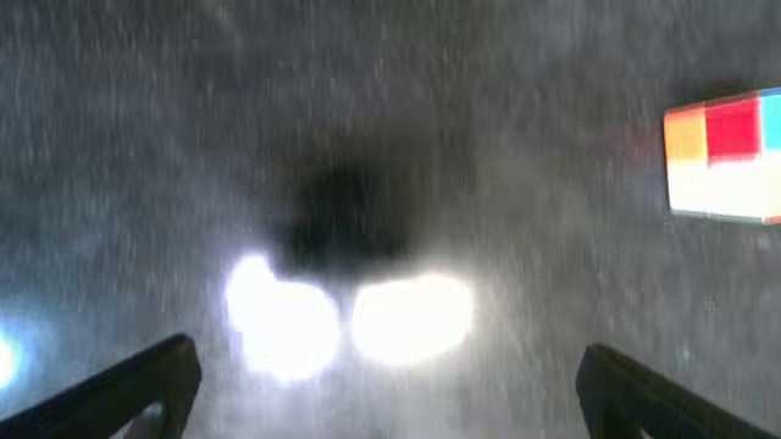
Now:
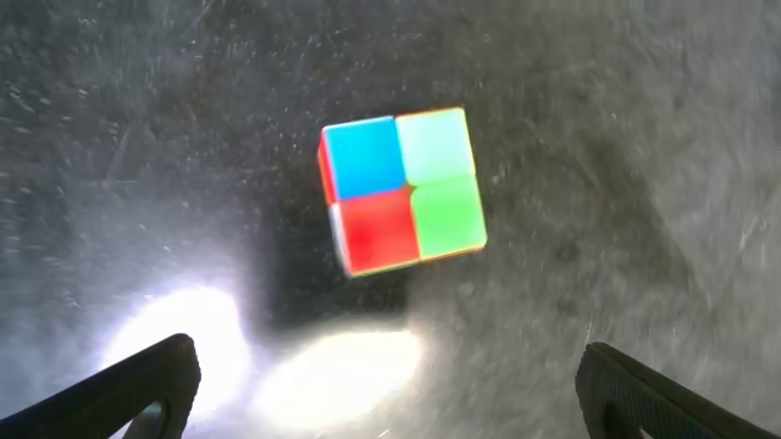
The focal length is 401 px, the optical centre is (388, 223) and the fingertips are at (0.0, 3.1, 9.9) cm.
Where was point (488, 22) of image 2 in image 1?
out of view
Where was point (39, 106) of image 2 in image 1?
[461, 68]
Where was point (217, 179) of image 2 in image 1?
[584, 137]
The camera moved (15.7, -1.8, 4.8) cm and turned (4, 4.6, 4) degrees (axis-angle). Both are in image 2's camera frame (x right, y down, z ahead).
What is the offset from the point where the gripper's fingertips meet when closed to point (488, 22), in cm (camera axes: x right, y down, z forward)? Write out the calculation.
In image 1: out of view, so can't triangulate
Estimated depth: about 19.5 cm
Right of the camera = (x - centre x) * depth / focal length = (488 - 388) * 19.5 / 401 = 4.9 cm
Down from the camera = (y - centre y) * depth / focal length = (22 - 223) * 19.5 / 401 = -9.8 cm
Offset = (right, down, depth) - fingertips = (4.9, -9.8, 19.5) - (0.0, 3.1, 9.9) = (4.9, -12.9, 9.6) cm
Between the fingers? no
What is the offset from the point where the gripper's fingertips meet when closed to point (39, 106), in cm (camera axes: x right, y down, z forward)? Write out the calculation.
In image 1: (461, 68)
Lens distortion: small
Without the rotation = (461, 68) rotated by (-4, -4.6, -4) degrees = (417, 97)
Parallax in x = 417 - 39 = 378 px
Pixels from centre = 417 - 388 = 29 px
Depth = (focal length * move right - pixels from centre * move ahead) / parallax = (401 * 15.7 - 29 * 4.8) / 378 = (6295.7 - 139.2) / 378 = 6156.5 / 378 = 16.3 cm
Right of the camera = (x - centre x) * depth / focal length = (39 - 388) * 16.3 / 401 = -14.2 cm
Down from the camera = (y - centre y) * depth / focal length = (106 - 223) * 16.3 / 401 = -4.8 cm
Offset = (right, down, depth) - fingertips = (-14.2, -4.8, 16.3) - (0.0, 3.1, 9.9) = (-14.2, -7.9, 6.4) cm
Between the fingers? no
